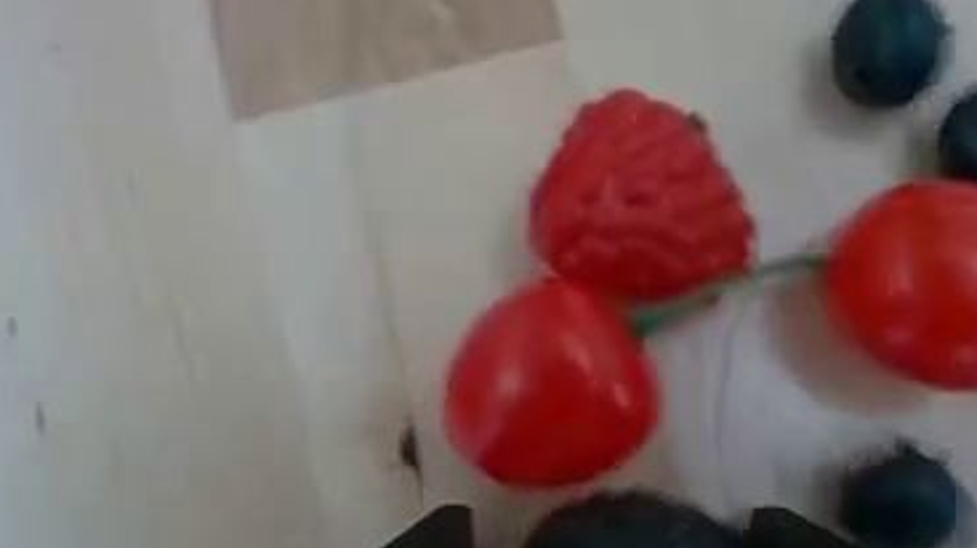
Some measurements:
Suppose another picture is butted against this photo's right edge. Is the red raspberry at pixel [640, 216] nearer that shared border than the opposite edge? Yes
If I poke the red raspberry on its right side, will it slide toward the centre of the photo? Yes
